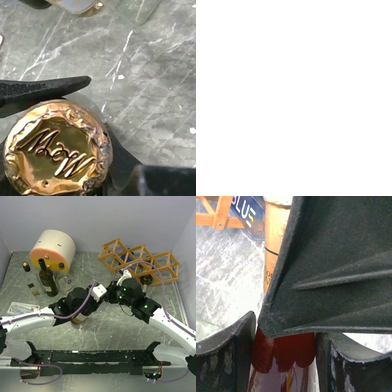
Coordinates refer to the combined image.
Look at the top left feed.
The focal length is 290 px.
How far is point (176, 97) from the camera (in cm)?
33.5
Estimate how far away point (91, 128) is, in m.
0.086
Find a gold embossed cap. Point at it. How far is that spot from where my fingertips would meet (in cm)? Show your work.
Where the fingertips would meet: pixel (69, 129), depth ≈ 14.9 cm
Gold embossed cap: pixel (58, 152), depth ≈ 8.4 cm
Ahead = object depth - fingertip depth = 8.4 - 14.9 = -6.5 cm
Right of the fingertips ≈ -0.1 cm
Down from the fingertips ≈ -0.1 cm
Straight-line distance = sqrt(ahead^2 + right^2 + down^2) = sqrt((-6.5)^2 + (-0.1)^2 + (-0.1)^2) = 6.5 cm
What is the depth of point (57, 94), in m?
0.173
